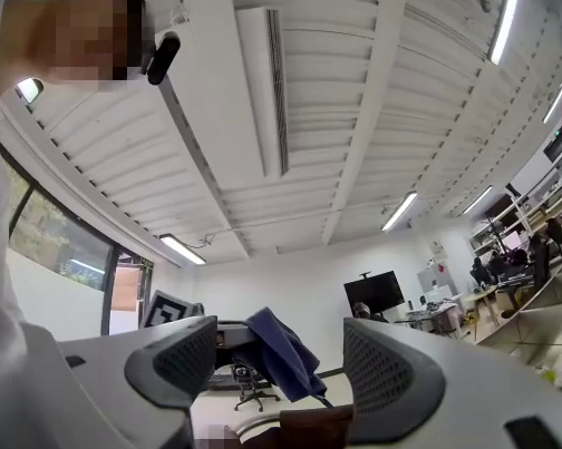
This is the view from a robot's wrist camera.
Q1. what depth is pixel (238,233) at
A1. Around 307.7 cm

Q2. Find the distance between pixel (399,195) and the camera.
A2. Around 314.3 cm

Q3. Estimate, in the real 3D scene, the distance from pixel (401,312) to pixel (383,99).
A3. Around 402.6 cm

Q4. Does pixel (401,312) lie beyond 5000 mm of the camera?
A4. No

